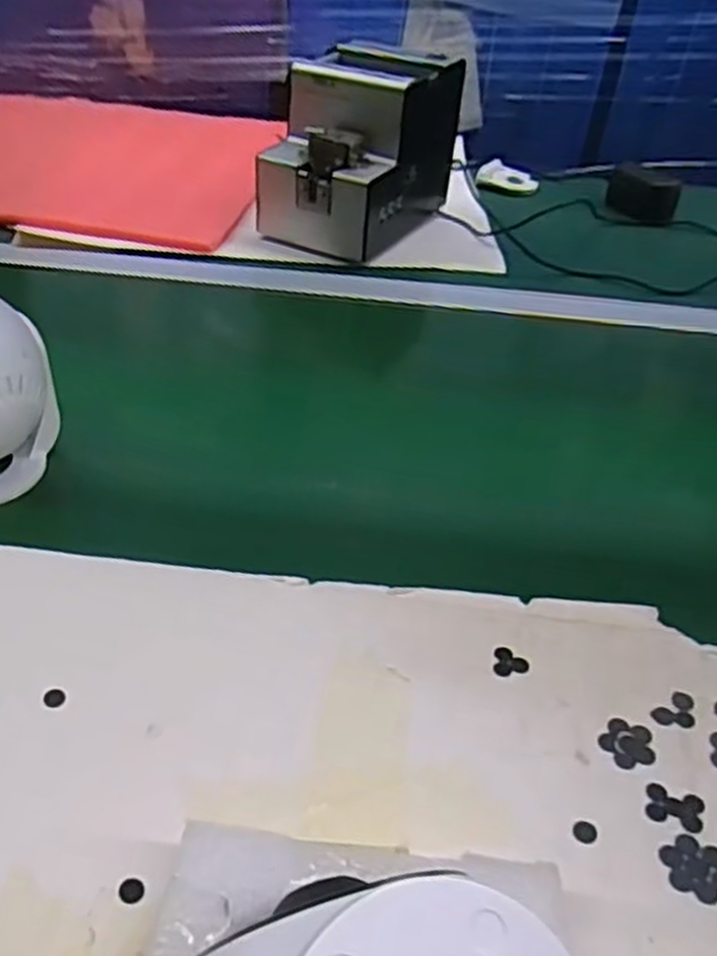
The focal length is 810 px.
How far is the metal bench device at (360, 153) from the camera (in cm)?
79.8
